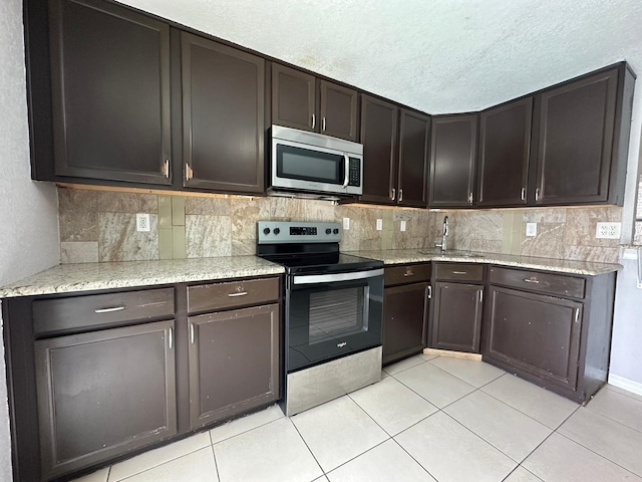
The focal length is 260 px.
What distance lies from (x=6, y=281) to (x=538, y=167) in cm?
335

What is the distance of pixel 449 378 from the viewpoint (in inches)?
80.8

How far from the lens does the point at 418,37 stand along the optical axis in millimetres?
1521

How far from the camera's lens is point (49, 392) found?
43.6 inches

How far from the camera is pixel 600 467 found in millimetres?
1297

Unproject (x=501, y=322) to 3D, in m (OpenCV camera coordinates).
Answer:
(1.52, 0.69, 2.18)

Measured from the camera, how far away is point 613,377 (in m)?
2.00

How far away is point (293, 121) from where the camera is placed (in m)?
1.87

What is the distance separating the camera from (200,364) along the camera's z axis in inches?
55.3

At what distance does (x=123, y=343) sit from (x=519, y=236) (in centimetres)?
321

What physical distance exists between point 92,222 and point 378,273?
1877mm

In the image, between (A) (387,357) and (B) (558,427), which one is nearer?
(B) (558,427)

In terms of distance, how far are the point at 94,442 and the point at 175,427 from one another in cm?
33

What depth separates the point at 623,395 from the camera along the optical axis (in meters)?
1.88

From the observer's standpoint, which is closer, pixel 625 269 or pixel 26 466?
pixel 26 466

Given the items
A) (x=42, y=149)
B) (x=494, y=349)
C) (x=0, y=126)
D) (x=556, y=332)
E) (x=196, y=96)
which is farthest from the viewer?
(x=494, y=349)

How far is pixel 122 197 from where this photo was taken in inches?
64.7

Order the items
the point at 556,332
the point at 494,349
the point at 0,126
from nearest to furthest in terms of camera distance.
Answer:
the point at 0,126 < the point at 556,332 < the point at 494,349

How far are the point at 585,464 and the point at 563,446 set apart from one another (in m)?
0.11

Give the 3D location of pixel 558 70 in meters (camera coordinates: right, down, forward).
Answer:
(1.69, -1.21, 1.84)

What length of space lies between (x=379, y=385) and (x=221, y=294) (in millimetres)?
1386

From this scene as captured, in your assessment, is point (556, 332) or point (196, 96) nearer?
point (196, 96)

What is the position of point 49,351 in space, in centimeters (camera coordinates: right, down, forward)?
(-115, 47, 110)
